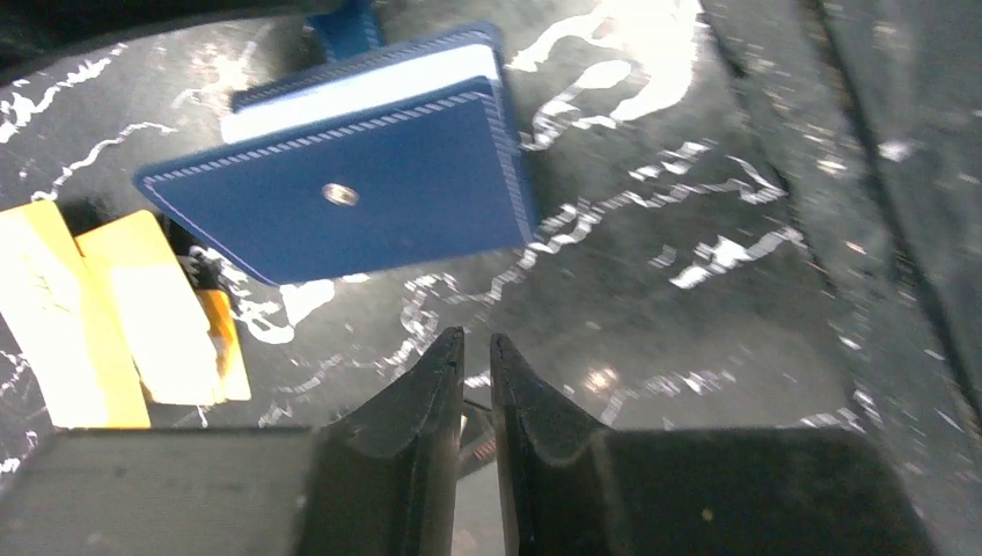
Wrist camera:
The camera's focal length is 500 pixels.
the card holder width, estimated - 7.4 cm.
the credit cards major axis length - 8.9 cm.
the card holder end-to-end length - 10.5 cm.
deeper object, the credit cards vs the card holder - The credit cards.
